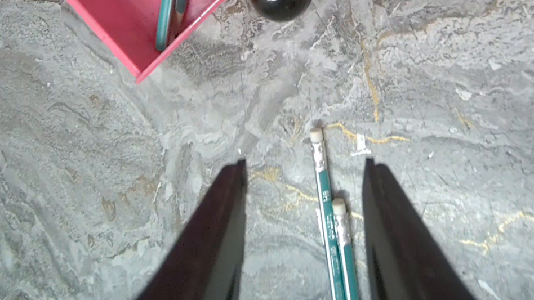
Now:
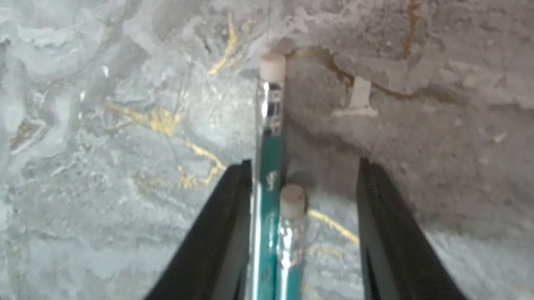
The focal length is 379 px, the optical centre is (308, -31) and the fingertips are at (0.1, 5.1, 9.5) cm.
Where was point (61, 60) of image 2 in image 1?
[217, 149]
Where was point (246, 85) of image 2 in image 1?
[306, 147]
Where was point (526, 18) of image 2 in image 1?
[425, 91]
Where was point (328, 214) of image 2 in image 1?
[359, 213]
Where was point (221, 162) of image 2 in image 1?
[301, 192]
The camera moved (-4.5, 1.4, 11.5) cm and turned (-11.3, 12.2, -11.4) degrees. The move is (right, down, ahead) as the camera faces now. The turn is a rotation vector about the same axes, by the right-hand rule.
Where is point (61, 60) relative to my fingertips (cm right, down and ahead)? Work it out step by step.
Same point in image 1: (217, 149)
Lens distortion: small
With the camera's turn undone = (217, 149) rotated by (11.3, -12.2, 11.4) degrees = (107, 46)
Shift in x = 107 - 61 = 46 px
Pixels from centre = 107 - 308 = -201 px
Depth = (focal length × move right - pixels from centre × move ahead) / shift = (379 × (-4.5) - (-201) × 11.5) / 46 = (-1705.5 - (-2311.5)) / 46 = 606 / 46 = 13.2 cm
Right of the camera ≈ -8.6 cm
Down from the camera ≈ 2.9 cm
Offset = (right, down, depth) - fingertips = (-8.6, 2.9, 13.2) - (0.1, 5.1, 9.5) = (-8.7, -2.2, 3.7) cm
Is that point where the fingertips would close? no
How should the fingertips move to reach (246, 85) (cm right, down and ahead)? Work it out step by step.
Same point in image 1: (306, 147)
Lens distortion: small
With the camera's turn undone = (306, 147) rotated by (11.3, -12.2, 11.4) degrees = (200, 55)
Shift in x = 200 - 246 = -46 px
Pixels from centre = 200 - 308 = -108 px
Depth = (focal length × move right - pixels from centre × move ahead) / shift = (379 × (-4.5) - (-108) × 11.5) / (-46) = (-1705.5 - (-1242)) / (-46) = -463.5 / (-46) = 10.1 cm
Right of the camera ≈ -1.7 cm
Down from the camera ≈ 2.9 cm
Offset = (right, down, depth) - fingertips = (-1.7, 2.9, 10.1) - (0.1, 5.1, 9.5) = (-1.8, -2.2, 0.6) cm
Is that point where the fingertips would close? no
